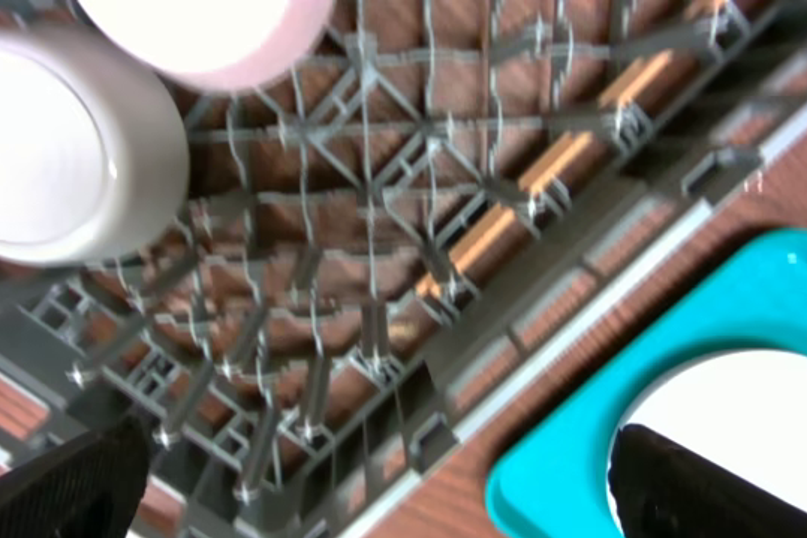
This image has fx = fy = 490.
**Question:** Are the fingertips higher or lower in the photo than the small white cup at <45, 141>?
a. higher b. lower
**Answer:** b

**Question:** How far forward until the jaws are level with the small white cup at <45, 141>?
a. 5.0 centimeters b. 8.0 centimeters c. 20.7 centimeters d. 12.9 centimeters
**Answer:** d

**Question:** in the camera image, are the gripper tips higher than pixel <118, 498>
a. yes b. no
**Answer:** a

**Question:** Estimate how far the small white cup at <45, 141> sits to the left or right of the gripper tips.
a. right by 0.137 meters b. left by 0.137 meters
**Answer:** b

